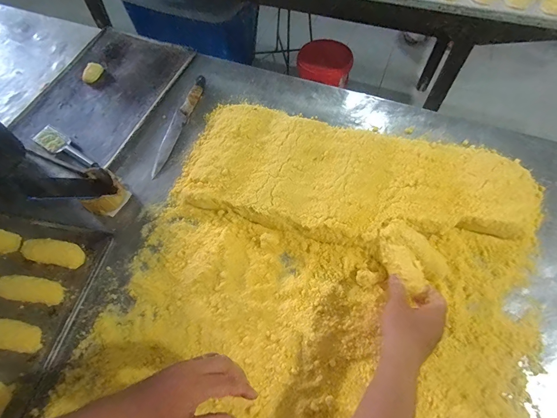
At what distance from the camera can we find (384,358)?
1.367 ft

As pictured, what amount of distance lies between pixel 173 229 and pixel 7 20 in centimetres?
102.9

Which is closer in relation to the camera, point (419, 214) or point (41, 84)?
point (419, 214)

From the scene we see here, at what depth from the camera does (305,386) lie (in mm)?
488

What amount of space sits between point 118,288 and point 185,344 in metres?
0.177

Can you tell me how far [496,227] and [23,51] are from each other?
131.8 centimetres

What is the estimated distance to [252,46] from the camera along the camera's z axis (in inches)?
79.23

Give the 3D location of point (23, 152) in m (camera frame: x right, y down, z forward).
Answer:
(-0.603, -0.134, 0.699)

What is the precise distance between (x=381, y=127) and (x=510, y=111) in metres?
2.062

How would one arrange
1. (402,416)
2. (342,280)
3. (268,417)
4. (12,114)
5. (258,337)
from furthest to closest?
(12,114)
(342,280)
(258,337)
(268,417)
(402,416)

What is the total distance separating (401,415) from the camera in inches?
14.81

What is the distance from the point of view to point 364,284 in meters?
0.556

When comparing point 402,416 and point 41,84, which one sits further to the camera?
point 41,84

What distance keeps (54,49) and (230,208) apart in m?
0.800

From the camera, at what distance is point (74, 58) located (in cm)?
85.3

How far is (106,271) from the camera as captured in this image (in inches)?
23.34

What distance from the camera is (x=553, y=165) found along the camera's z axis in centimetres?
67.4

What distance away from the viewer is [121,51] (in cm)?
88.3

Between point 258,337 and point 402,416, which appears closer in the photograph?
point 402,416

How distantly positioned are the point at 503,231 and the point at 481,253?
51 millimetres

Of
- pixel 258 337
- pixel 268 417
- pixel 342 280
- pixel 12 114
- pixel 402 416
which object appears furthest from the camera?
pixel 12 114

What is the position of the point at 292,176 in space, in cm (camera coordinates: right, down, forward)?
(2.5, -6.6, 62.2)

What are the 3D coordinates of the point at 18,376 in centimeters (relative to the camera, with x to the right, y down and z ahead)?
(-43.2, 27.7, 49.8)
